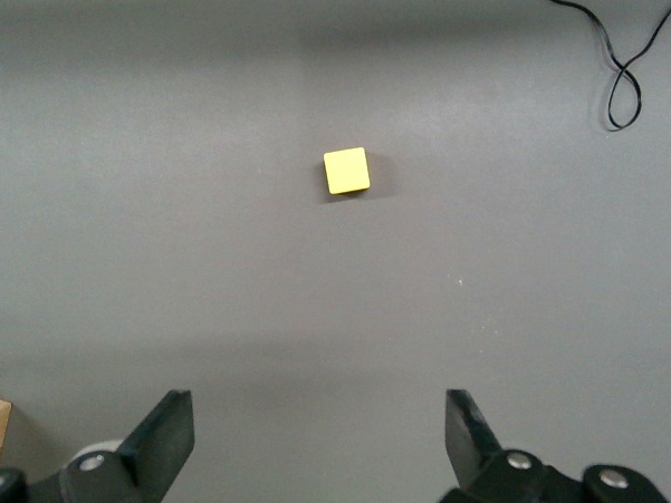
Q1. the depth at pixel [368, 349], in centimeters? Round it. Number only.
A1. 60

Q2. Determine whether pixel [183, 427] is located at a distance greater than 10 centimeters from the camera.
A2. yes

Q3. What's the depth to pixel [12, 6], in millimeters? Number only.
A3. 581

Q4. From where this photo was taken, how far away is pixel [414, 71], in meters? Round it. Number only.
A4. 0.55

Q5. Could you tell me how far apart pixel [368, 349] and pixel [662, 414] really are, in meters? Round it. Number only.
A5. 0.41

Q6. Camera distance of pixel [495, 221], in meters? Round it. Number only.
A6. 0.56

